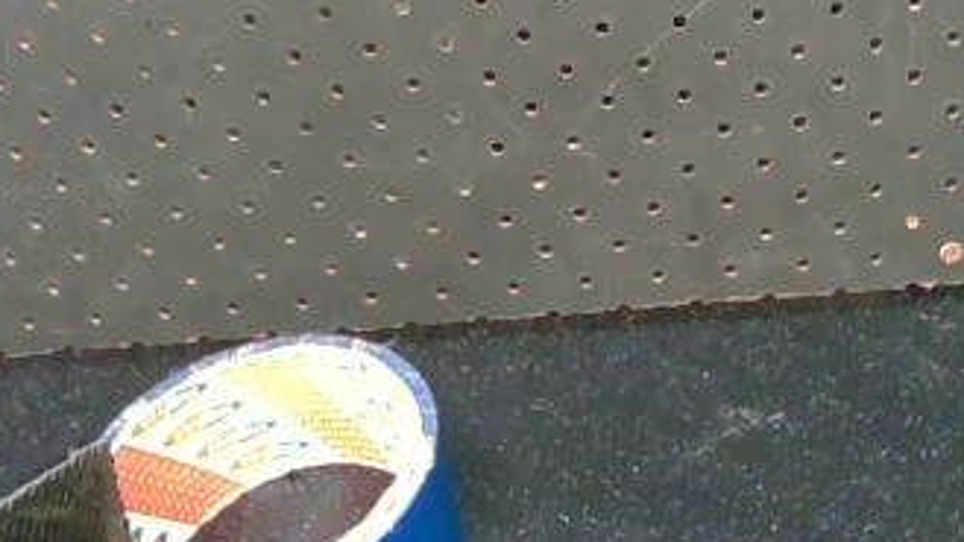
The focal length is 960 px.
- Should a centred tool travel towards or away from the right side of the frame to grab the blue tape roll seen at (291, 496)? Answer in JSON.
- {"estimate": "away from"}
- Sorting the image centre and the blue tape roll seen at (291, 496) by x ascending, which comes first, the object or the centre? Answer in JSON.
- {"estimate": "the object"}
